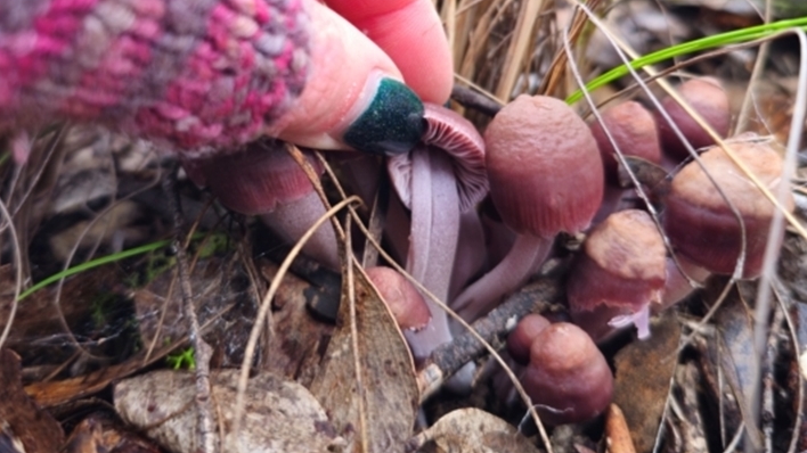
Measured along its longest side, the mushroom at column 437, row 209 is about 41 millimetres.
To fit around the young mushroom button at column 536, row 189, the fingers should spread 17 millimetres.
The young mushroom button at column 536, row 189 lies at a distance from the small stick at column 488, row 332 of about 30 millimetres.
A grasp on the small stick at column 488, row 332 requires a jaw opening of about 6 millimetres.
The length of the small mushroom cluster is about 93 millimetres.
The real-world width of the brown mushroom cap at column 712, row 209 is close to 21 millimetres.
